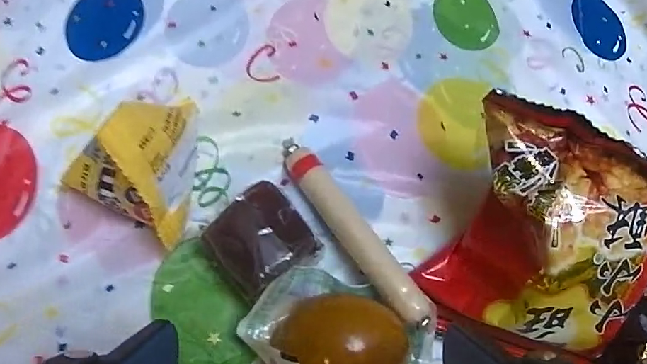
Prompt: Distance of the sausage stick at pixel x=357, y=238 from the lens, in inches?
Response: 7.6 in

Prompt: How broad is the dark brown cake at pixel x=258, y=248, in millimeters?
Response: 34 mm

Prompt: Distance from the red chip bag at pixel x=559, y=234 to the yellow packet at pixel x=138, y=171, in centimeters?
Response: 13.7 cm

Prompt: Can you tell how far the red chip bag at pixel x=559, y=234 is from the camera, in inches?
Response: 6.3 in

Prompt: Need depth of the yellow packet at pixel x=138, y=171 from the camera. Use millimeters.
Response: 159 mm

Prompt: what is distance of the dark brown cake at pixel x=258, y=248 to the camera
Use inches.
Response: 6.9 in

